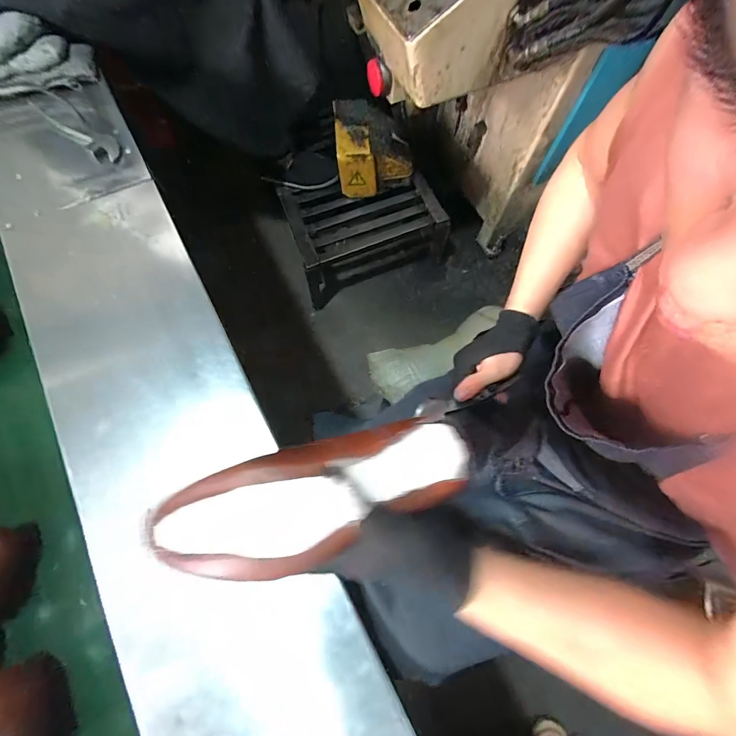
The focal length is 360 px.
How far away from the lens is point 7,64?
55.9cm

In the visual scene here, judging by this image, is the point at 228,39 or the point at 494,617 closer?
the point at 494,617

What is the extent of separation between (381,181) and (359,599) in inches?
42.40

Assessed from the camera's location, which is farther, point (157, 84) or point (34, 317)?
point (157, 84)

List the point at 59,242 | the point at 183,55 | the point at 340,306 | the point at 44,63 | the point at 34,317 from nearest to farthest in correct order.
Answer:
the point at 34,317, the point at 59,242, the point at 44,63, the point at 183,55, the point at 340,306

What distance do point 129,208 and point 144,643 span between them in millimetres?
562

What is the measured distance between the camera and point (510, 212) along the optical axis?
1.176m

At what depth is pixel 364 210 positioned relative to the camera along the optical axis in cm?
111.2

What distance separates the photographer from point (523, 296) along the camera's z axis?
45.7 cm

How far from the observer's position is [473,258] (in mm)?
1319

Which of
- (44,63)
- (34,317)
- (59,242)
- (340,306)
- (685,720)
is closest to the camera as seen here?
(685,720)

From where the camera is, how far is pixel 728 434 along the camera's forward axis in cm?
22.7

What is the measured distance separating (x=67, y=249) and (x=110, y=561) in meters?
0.408

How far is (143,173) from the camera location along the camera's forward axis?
1.810 ft

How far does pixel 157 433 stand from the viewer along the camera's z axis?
45.0 cm

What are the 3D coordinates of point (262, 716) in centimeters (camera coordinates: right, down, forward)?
(-10.1, 33.4, 34.8)

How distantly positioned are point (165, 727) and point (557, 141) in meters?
1.317

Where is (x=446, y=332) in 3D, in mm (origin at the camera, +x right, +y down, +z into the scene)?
(303, -136, 1395)

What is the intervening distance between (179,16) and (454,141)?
2.545 feet

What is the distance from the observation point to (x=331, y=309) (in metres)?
1.327

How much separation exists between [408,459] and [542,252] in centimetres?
31.9

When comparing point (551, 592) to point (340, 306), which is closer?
point (551, 592)

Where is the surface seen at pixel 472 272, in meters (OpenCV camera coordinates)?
(0.385, -0.353, 1.335)
